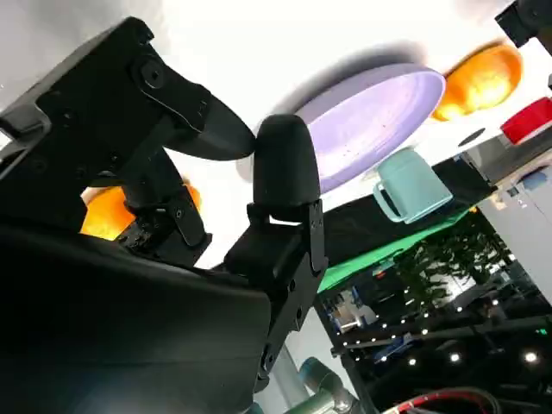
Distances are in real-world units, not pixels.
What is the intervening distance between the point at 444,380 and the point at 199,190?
4.896 m

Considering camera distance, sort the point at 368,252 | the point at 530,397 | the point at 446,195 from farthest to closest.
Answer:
1. the point at 530,397
2. the point at 368,252
3. the point at 446,195

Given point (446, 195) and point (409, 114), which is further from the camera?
point (446, 195)

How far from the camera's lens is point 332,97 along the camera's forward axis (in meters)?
0.229

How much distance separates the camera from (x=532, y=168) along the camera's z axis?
194.2cm

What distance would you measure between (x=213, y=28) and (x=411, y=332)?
472.4 centimetres

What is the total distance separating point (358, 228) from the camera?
0.990m

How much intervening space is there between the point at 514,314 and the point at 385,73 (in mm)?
4651

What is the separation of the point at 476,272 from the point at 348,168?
14.092ft

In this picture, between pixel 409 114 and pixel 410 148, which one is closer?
pixel 409 114

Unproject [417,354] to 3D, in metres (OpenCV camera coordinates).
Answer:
(1.835, 1.893, 4.377)

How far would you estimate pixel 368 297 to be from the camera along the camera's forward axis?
3.662 metres

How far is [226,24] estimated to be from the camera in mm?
165

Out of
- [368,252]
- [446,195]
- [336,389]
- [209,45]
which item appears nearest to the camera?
[209,45]

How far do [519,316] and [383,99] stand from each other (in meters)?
4.579

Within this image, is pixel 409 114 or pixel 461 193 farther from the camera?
pixel 461 193

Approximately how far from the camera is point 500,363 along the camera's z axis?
382.0cm

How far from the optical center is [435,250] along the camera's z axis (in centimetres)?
407.0

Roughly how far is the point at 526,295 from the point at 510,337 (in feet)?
1.688

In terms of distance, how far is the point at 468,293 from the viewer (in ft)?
13.366

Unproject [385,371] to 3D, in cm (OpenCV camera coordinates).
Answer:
(148.7, 220.8, 459.0)

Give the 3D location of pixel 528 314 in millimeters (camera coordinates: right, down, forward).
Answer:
(2830, 1174, 3757)

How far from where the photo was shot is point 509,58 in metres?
0.319
